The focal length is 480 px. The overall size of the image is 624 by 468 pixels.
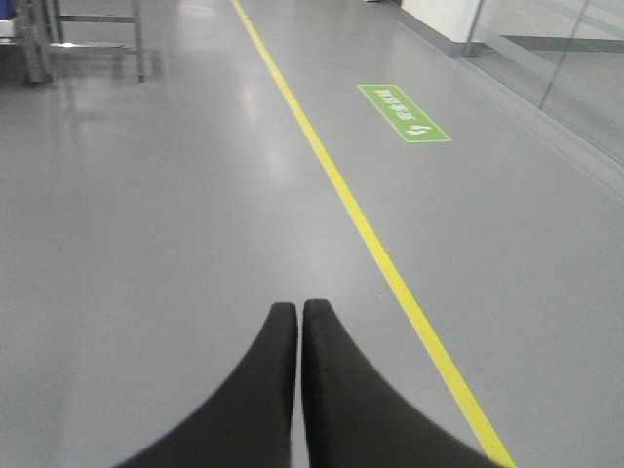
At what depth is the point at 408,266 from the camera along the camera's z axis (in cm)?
165.3

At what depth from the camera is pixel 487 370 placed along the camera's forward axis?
4.373ft

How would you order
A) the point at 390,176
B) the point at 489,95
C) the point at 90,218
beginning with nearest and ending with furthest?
the point at 90,218 → the point at 390,176 → the point at 489,95

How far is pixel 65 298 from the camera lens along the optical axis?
139.3cm

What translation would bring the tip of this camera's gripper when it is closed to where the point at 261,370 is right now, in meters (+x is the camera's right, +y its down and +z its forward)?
(-0.007, -0.003, -0.036)

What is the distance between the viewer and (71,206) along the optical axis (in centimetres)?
174.2

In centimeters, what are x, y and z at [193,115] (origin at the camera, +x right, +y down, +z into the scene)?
(-54.1, -49.3, 243.8)

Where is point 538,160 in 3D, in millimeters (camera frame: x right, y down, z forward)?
(1197, -264, 2436)

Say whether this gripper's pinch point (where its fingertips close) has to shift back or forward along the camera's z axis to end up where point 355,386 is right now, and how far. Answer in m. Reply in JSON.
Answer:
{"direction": "back", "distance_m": 0.042}

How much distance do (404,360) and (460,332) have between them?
22.1 centimetres

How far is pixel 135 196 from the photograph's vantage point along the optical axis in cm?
182.8

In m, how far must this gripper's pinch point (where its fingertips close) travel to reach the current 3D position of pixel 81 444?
1.162

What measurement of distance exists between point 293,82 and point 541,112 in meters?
1.530

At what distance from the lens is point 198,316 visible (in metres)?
1.382

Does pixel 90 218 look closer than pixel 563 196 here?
Yes

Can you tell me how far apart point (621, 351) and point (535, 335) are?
255mm

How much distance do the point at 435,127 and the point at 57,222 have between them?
1.910m

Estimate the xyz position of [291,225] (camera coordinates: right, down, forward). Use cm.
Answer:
(-3.5, 4.8, 177.2)

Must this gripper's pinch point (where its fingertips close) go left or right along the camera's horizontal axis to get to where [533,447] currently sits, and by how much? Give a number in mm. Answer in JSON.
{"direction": "right", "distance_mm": 560}

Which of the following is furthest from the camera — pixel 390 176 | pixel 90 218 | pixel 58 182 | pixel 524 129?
pixel 524 129

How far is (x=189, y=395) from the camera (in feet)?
3.878

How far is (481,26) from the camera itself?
11.679 ft

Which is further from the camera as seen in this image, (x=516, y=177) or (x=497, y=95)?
(x=497, y=95)

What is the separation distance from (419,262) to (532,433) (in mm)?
630

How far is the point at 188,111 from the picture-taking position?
8.089 ft

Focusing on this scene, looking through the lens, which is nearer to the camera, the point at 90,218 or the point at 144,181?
the point at 90,218

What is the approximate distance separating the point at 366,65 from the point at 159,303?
247.5 cm
